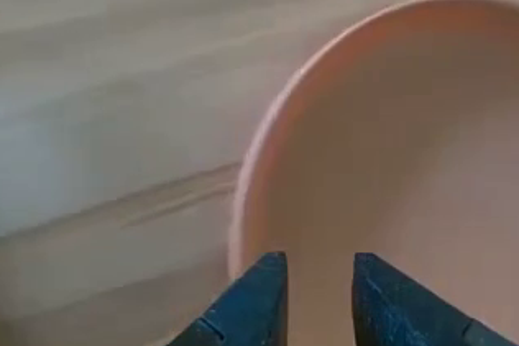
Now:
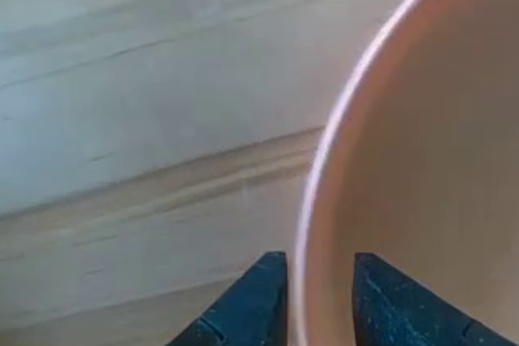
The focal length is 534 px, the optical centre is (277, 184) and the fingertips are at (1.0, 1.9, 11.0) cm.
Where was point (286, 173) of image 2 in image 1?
[217, 195]
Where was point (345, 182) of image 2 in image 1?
[257, 199]
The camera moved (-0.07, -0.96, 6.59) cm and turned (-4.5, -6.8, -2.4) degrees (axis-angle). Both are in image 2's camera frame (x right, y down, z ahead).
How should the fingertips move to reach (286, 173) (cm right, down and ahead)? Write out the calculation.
Match in image 1: (217, 195)
Lens distortion: small
Corrected for the turn = (217, 195) rotated by (4.5, 6.8, 2.4) degrees = (281, 152)
Disparity in y = 152 - 173 = -21 px
Pixels from centre = 152 - 184 = -32 px
Depth = (focal length × move down - pixels from centre × move ahead) / disparity = (534 × (-0.96) - (-32) × 6.59) / (-21) = (-512.64 - (-210.88)) / (-21) = -301.76 / (-21) = 14.4 cm
Right of the camera = (x - centre x) × depth / focal length = (286 - 277) × 14.4 / 534 = 0.2 cm
Down from the camera = (y - centre y) × depth / focal length = (173 - 184) × 14.4 / 534 = -0.3 cm
Offset = (right, down, depth) - fingertips = (0.2, -0.3, 14.4) - (1.0, 1.9, 11.0) = (-0.8, -2.2, 3.4) cm
Would closing now pinch that exact spot? no
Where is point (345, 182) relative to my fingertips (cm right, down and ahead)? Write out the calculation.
Match in image 1: (257, 199)
Lens distortion: small
Corrected for the turn = (257, 199) rotated by (4.5, 6.8, 2.4) degrees = (321, 157)
Disparity in y = 157 - 182 = -25 px
Pixels from centre = 157 - 184 = -27 px
Depth = (focal length × move down - pixels from centre × move ahead) / disparity = (534 × (-0.96) - (-27) × 6.59) / (-25) = (-512.64 - (-177.93)) / (-25) = -334.71 / (-25) = 13.4 cm
Right of the camera = (x - centre x) × depth / focal length = (345 - 277) × 13.4 / 534 = 1.7 cm
Down from the camera = (y - centre y) × depth / focal length = (182 - 184) × 13.4 / 534 = -0.1 cm
Offset = (right, down, depth) - fingertips = (1.7, -0.1, 13.4) - (1.0, 1.9, 11.0) = (0.7, -2.0, 2.4) cm
Would closing now pinch that exact spot? no
